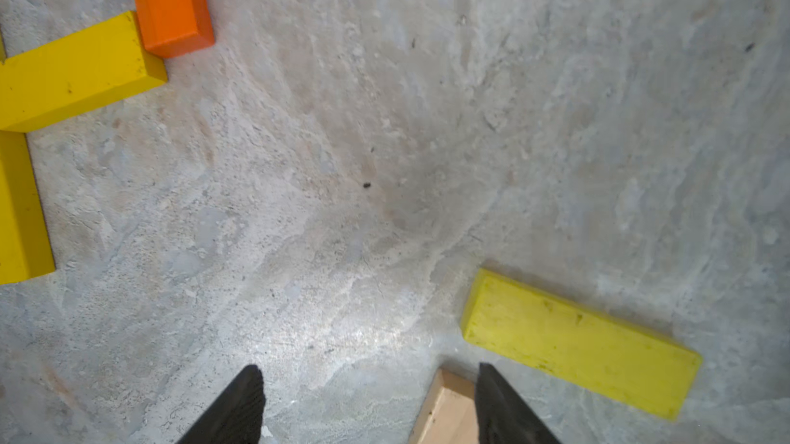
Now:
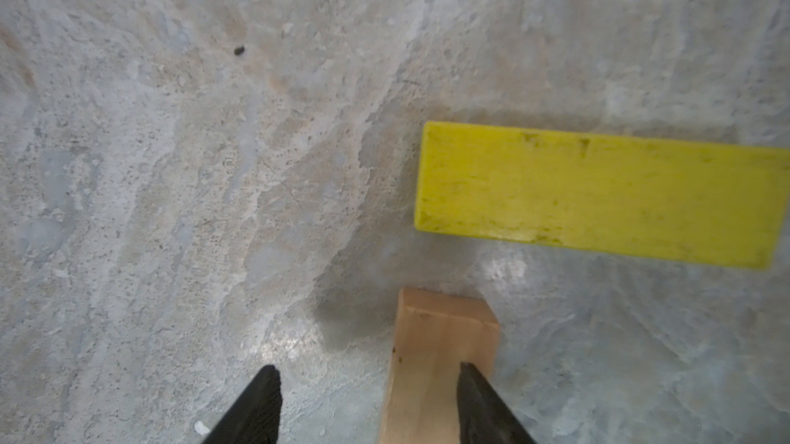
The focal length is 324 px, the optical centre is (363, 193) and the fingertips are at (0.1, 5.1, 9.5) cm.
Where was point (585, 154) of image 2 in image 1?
[578, 323]
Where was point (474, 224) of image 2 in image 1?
[502, 347]
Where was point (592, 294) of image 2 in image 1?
[565, 405]
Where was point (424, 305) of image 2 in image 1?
[456, 388]
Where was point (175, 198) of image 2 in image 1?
[293, 266]
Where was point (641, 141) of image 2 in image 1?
[613, 324]
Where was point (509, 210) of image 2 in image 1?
[525, 344]
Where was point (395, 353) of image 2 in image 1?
[431, 415]
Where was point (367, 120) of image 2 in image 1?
[442, 253]
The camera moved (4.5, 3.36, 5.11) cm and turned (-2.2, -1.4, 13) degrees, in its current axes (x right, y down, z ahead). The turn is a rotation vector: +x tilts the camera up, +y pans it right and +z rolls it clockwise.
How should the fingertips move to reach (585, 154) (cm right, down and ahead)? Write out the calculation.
Same point in image 1: (578, 323)
Lens distortion: small, but non-square pixels can throw off triangulation
Depth by eye ≈ 8.5 cm
Right of the camera = (x - centre x) * depth / focal length = (585 - 363) * 8.5 / 324 = 5.8 cm
Down from the camera = (y - centre y) * depth / focal length = (154 - 193) * 8.5 / 324 = -1.0 cm
From the fingertips = (right, down, depth) - fingertips = (5.8, -1.0, 8.5) - (0.1, 5.1, 9.5) = (5.7, -6.1, -1.0) cm
If I closed now, would that point be between the fingertips? no
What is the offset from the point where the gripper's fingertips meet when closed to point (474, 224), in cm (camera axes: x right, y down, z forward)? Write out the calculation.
Same point in image 1: (502, 347)
Lens distortion: small, but non-square pixels can throw off triangulation
Depth by eye ≈ 9.2 cm
Right of the camera = (x - centre x) * depth / focal length = (474 - 363) * 9.2 / 324 = 3.2 cm
Down from the camera = (y - centre y) * depth / focal length = (224 - 193) * 9.2 / 324 = 0.9 cm
From the fingertips = (right, down, depth) - fingertips = (3.2, 0.9, 9.2) - (0.1, 5.1, 9.5) = (3.1, -4.2, -0.3) cm
If I closed now, would that point be between the fingertips? no
